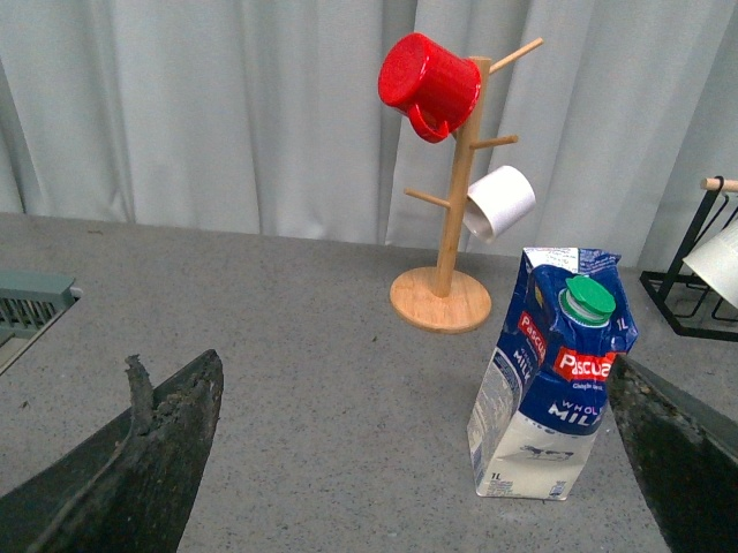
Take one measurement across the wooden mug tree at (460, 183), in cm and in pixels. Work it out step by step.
Physical size ≈ 29.5 cm
Opposite edges: (432, 331), (485, 58)
Size in the image = √((485 − 432)² + (331 − 58)²) = 278 px
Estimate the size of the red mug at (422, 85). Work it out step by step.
Physical size ≈ 9.3 cm
Opposite edges: (382, 65), (470, 111)
Size in the image = √((470 − 382)² + (111 − 65)²) = 99 px
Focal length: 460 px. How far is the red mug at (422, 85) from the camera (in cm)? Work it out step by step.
Depth = focal length × physical size / size in the image = 460 × 9.3 / 99 = 43.2 cm
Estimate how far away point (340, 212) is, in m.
0.696
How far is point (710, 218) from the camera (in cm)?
58.7
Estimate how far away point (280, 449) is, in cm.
40.4
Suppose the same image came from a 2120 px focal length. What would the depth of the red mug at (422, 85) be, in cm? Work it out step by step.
Depth = focal length × physical size / size in the image = 2120 × 9.3 / 99 = 199.2 cm
